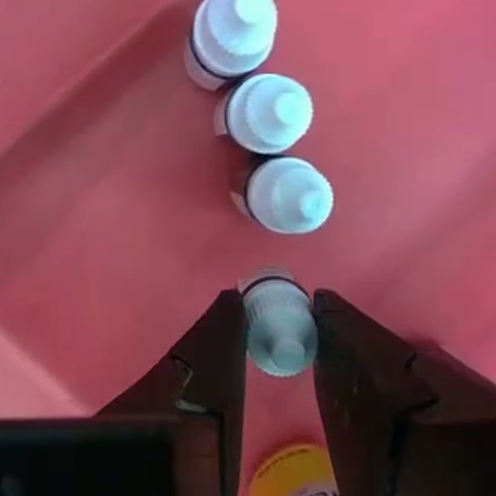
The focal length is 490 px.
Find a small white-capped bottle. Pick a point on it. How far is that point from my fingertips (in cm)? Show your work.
Where the fingertips would meet: at (287, 320), depth ≈ 10.9 cm
Small white-capped bottle: at (281, 192), depth ≈ 10.2 cm
Forward = object depth - fingertip depth = 10.2 - 10.9 = -0.7 cm
Right of the fingertips ≈ -0.2 cm
Down from the fingertips ≈ -2.8 cm
Total distance = √(forward² + right² + down²) = √((-0.7)² + (-0.2)² + (-2.8)²) = 2.9 cm
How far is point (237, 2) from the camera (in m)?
0.091
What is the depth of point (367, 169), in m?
0.153
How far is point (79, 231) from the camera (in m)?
0.140
